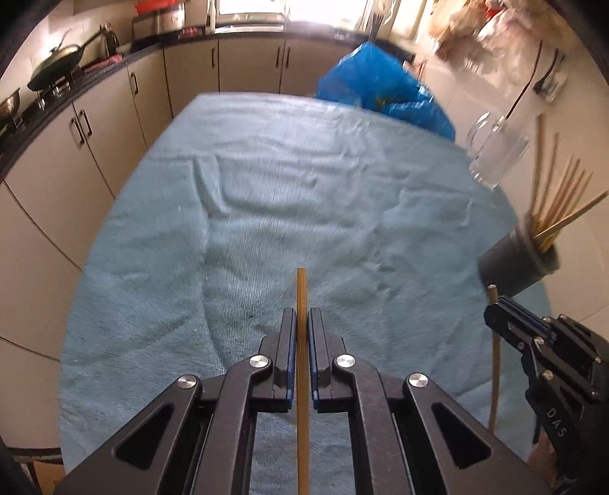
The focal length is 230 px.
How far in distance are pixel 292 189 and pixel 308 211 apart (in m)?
0.04

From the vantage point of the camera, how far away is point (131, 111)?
0.77m

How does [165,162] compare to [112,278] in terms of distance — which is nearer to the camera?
[112,278]

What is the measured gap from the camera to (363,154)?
320 mm

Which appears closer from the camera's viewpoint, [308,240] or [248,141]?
[308,240]

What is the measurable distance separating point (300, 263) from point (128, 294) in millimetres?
163

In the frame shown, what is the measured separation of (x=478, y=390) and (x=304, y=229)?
0.851 ft

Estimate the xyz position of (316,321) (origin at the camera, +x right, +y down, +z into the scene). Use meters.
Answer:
(0.007, 0.031, 0.105)

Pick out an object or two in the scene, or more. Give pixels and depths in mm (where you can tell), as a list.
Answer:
- wok [57, 64]
- clear glass mug [495, 148]
- wooden chopstick [302, 289]
- blue plastic bag [381, 88]: 572 mm
- blue towel [266, 190]: 250 mm

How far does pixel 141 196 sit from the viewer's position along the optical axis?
0.22 m

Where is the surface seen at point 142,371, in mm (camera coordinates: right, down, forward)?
(-127, 93, 137)

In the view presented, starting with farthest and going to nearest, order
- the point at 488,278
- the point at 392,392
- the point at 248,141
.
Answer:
the point at 248,141 > the point at 488,278 > the point at 392,392

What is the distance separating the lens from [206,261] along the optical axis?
0.645ft

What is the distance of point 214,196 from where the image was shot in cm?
23.6

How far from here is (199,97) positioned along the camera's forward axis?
362 mm

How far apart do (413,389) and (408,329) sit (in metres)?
0.15

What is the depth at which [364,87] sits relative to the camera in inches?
22.14

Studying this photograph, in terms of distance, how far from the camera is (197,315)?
17.1 cm
